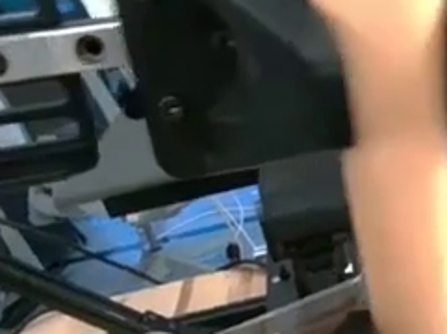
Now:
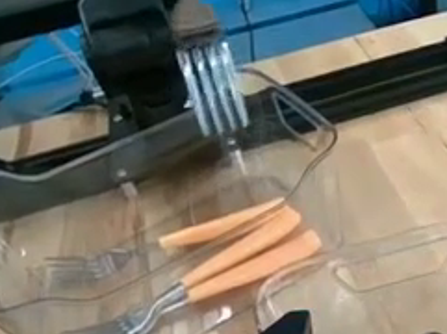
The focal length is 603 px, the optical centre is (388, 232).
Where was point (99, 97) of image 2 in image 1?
[257, 256]
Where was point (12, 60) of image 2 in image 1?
[174, 214]
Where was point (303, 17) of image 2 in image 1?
hidden
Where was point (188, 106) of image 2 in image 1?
[349, 273]
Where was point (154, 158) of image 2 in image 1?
[310, 324]
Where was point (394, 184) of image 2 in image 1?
out of view
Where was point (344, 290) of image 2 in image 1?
out of view
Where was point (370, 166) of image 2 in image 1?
out of view
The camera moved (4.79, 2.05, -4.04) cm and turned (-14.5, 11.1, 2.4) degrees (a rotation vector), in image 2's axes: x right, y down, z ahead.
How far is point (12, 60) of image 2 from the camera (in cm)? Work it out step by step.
Match in image 1: (174, 214)
Lens distortion: too large to triangulate
Estimated depth ≈ 219.0 cm
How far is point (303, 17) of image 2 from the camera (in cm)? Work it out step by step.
Match in image 1: hidden, so can't triangulate
Estimated depth ≈ 280.9 cm
